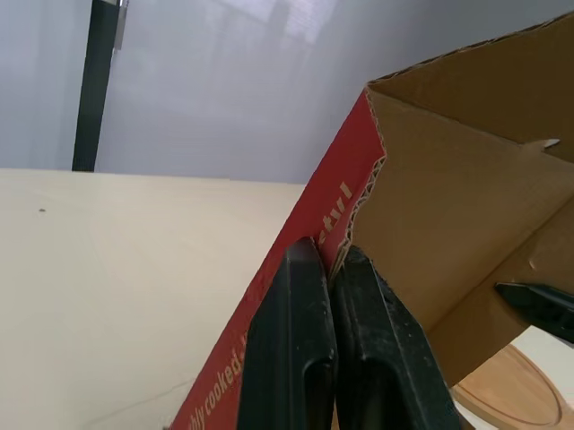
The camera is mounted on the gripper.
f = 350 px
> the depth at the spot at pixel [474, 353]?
Its depth is about 25.0 centimetres.
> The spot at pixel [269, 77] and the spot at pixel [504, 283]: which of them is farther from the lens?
The spot at pixel [269, 77] is farther.
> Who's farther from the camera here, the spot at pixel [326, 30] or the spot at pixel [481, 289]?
The more distant is the spot at pixel [326, 30].
